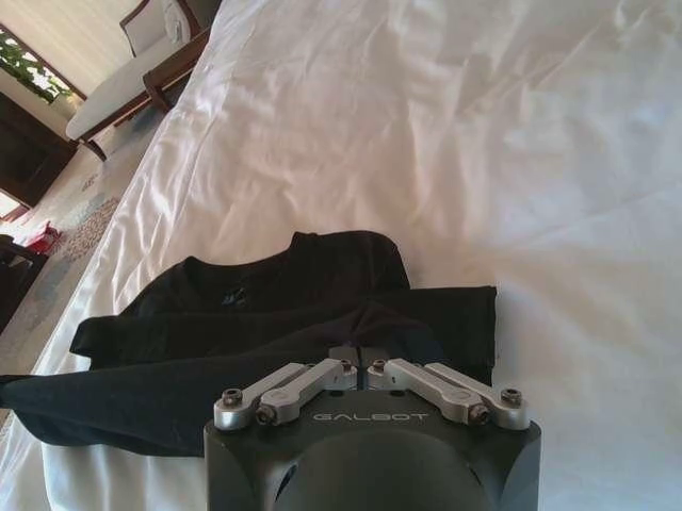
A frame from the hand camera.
farther item, the surface at (346, 226) vs the surface at (274, 51): the surface at (274, 51)
distance camera to the surface at (529, 52): 44.7 cm
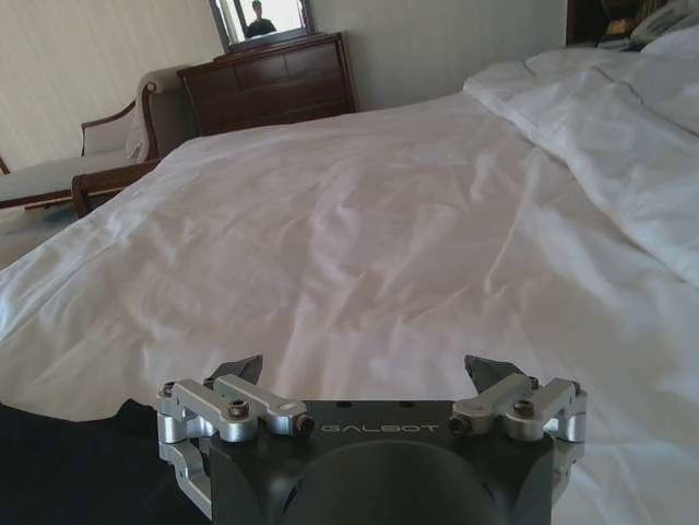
farther item, the surface at (425, 220) vs the surface at (126, 362): the surface at (425, 220)
distance camera to the surface at (40, 171): 335.8 cm
